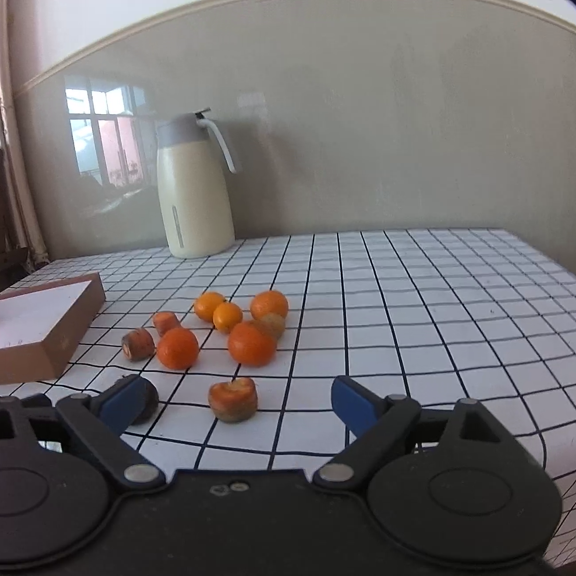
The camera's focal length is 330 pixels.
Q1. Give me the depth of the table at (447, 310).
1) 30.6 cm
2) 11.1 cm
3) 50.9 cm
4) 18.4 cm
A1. 1

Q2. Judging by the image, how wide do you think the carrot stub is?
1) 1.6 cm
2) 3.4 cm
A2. 2

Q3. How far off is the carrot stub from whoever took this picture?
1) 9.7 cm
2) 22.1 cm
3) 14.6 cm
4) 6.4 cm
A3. 2

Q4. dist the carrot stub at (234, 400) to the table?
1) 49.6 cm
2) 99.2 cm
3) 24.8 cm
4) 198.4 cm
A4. 3

